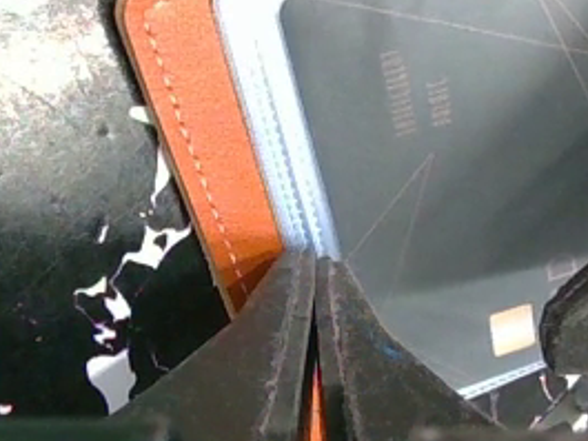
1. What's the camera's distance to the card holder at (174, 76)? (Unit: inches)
Approximately 4.9 inches
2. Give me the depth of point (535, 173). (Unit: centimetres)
Approximately 15.1 centimetres
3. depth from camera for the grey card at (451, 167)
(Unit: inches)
Approximately 5.8 inches
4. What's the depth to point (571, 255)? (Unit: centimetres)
Approximately 16.0 centimetres
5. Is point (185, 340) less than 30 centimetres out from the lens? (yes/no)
Yes
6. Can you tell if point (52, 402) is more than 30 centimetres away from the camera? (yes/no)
No
